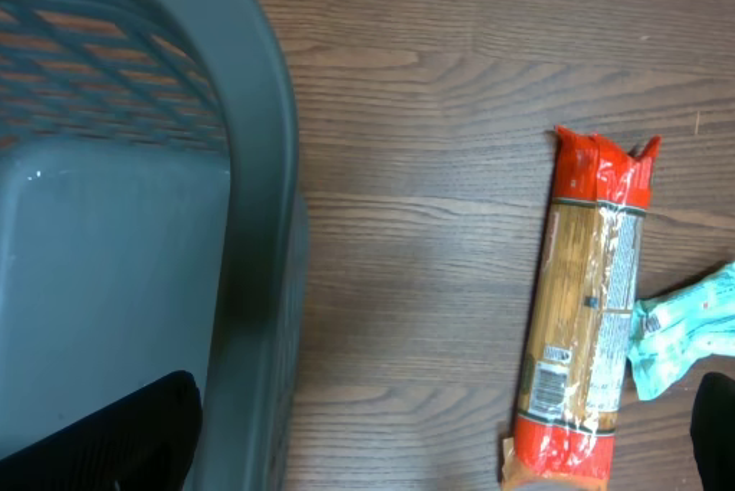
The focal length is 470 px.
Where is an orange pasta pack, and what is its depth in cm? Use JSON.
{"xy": [560, 447], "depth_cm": 37.8}
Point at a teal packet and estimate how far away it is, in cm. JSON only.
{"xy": [704, 320], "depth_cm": 38.8}
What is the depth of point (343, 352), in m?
0.394
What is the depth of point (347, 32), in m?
0.390
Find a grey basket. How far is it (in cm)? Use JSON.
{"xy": [138, 111], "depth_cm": 26.9}
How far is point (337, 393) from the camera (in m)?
0.395
